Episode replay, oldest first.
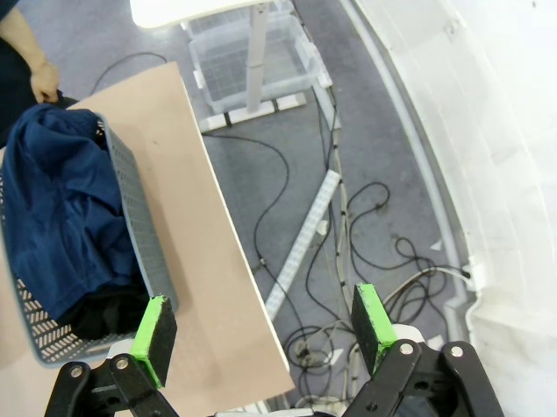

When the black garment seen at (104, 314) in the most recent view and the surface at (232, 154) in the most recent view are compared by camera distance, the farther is the surface at (232, 154) in the most recent view.
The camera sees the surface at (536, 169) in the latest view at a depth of 81 centimetres.
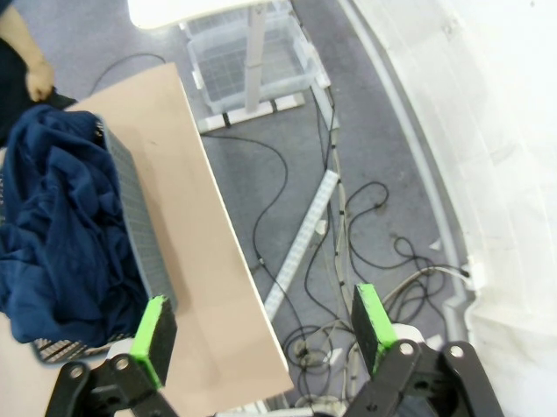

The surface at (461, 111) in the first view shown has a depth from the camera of 111 centimetres.
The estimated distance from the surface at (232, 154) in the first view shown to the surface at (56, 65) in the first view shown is 119 centimetres.
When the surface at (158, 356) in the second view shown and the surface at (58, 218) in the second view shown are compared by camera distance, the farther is the surface at (58, 218) in the second view shown.
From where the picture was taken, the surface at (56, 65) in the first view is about 135 centimetres away.
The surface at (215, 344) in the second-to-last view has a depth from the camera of 45 centimetres.
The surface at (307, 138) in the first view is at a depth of 142 centimetres.
